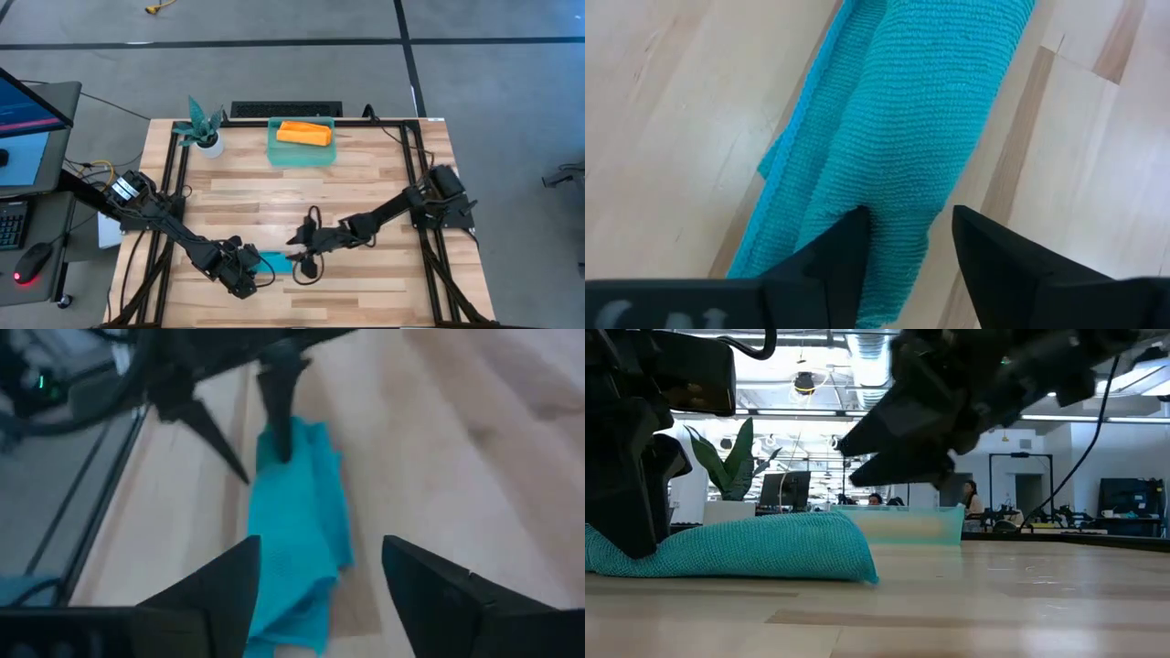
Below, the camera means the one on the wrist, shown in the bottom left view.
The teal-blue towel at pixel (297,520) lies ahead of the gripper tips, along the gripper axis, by 0.080 m.
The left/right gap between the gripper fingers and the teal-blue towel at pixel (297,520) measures 0.008 m left.
